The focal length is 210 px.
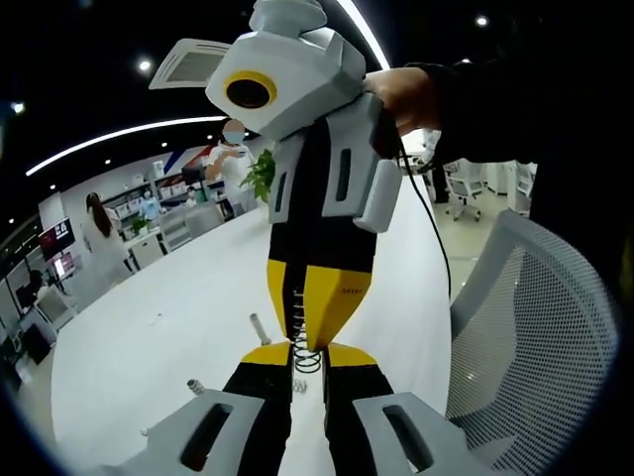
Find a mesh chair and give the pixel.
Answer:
[525, 328]

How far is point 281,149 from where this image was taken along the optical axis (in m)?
0.132

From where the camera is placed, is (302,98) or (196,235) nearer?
(302,98)

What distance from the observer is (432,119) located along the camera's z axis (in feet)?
0.419

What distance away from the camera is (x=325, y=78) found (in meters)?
0.072

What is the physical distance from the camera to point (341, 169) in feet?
0.297

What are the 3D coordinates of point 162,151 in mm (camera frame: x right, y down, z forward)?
(-4024, -2585, 4166)

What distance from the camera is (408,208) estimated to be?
2.467ft

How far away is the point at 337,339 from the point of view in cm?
27.4

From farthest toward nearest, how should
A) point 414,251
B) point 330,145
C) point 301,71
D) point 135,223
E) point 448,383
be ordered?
point 135,223 → point 414,251 → point 448,383 → point 330,145 → point 301,71

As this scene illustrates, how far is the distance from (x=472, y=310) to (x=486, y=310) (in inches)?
1.23

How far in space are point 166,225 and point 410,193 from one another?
285.4cm

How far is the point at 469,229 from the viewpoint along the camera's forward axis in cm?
206.9

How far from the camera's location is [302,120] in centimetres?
10.4

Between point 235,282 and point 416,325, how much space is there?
42.2 cm

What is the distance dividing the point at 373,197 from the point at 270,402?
0.277 feet

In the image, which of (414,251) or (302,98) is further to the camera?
(414,251)

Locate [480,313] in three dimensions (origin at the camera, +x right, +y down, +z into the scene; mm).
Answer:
(222, 88, 198)
